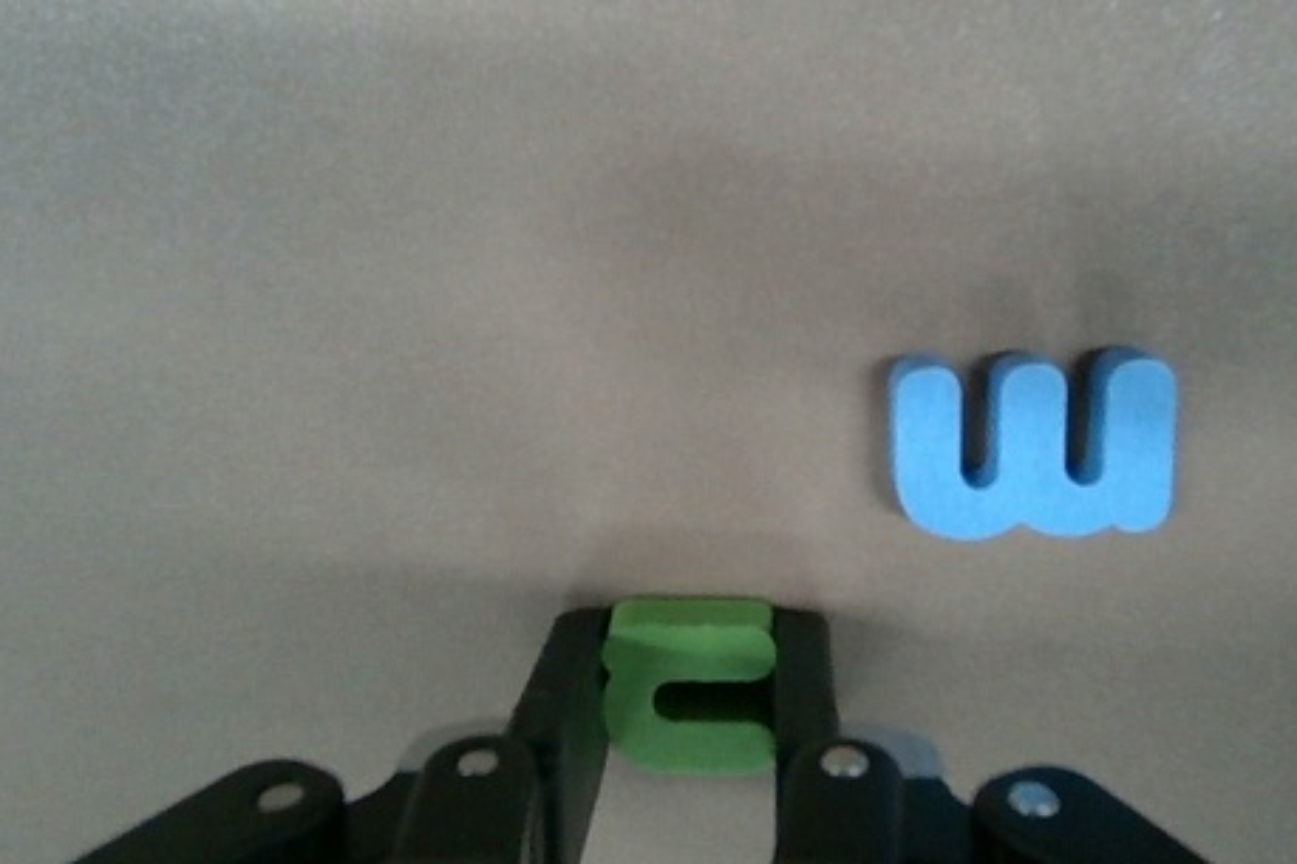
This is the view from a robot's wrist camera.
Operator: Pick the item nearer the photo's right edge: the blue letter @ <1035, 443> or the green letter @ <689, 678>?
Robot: The blue letter.
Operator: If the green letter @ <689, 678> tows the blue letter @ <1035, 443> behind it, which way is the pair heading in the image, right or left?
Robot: Left.
